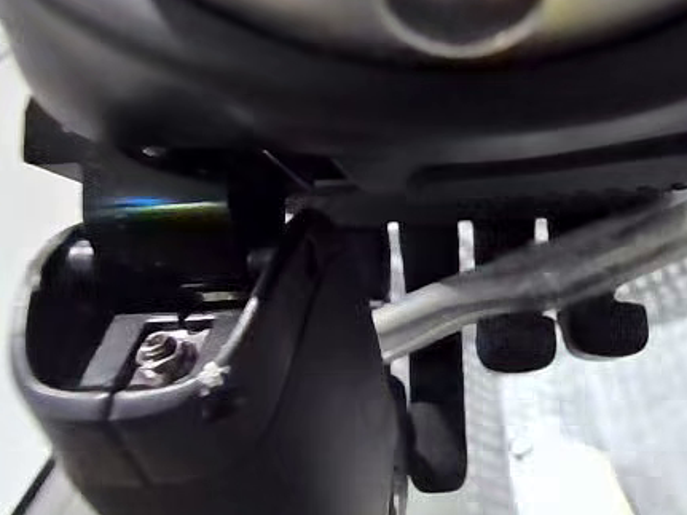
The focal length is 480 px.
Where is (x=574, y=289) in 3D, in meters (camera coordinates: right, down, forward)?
(0.049, 0.007, 0.096)

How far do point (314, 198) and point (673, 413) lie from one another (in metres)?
0.317

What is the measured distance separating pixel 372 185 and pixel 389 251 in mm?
43

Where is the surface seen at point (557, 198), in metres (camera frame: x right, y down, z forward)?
(0.033, -0.009, 0.072)

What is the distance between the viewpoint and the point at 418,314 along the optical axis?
0.336 feet

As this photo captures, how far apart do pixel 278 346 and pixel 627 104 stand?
45 millimetres

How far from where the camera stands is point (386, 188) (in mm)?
62

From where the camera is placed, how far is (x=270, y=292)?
55 mm

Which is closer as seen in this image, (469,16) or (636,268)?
(469,16)

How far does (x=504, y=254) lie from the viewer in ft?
0.337

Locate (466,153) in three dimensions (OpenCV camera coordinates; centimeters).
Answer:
(1.4, -1.2, 5.3)

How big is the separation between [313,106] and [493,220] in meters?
0.060

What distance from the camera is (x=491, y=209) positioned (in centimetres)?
8.4

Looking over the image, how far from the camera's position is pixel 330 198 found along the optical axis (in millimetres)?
77

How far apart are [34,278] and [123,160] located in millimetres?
17

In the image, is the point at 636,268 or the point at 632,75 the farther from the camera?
the point at 636,268

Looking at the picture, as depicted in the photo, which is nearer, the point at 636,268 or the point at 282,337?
the point at 282,337

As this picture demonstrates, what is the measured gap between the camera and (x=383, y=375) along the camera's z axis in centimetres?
7.9

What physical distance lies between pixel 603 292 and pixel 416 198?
6.3 cm

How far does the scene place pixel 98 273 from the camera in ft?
0.206

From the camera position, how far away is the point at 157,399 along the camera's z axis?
48 mm
